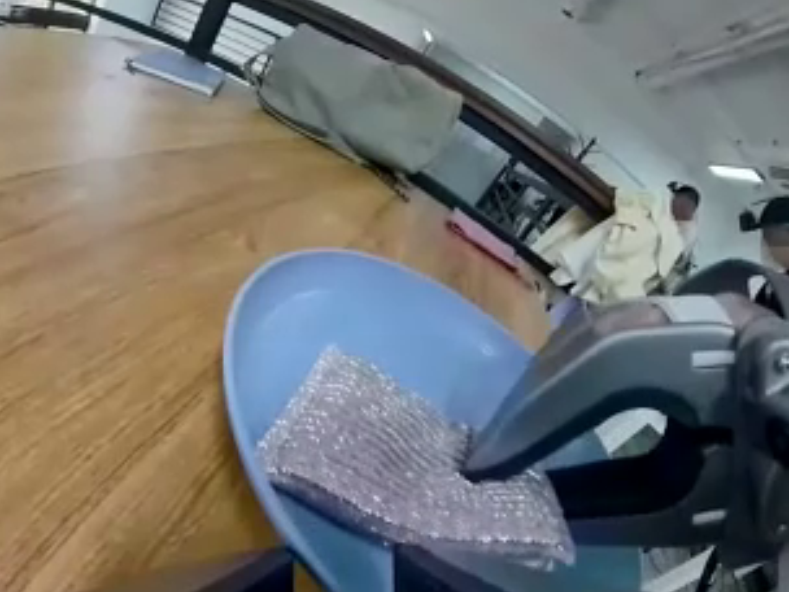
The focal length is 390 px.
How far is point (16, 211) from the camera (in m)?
0.170
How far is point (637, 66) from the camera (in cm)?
362.3
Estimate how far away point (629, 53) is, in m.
3.561
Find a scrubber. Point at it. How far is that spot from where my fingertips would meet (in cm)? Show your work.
Where the fingertips would meet: at (375, 534), depth ≈ 11.0 cm
Scrubber: at (398, 458), depth ≈ 14.7 cm
Ahead = object depth - fingertip depth = 14.7 - 11.0 = 3.7 cm
Right of the fingertips ≈ 1.1 cm
Down from the fingertips ≈ -1.3 cm
Total distance = √(ahead² + right² + down²) = √(3.7² + 1.1² + (-1.3)²) = 4.1 cm
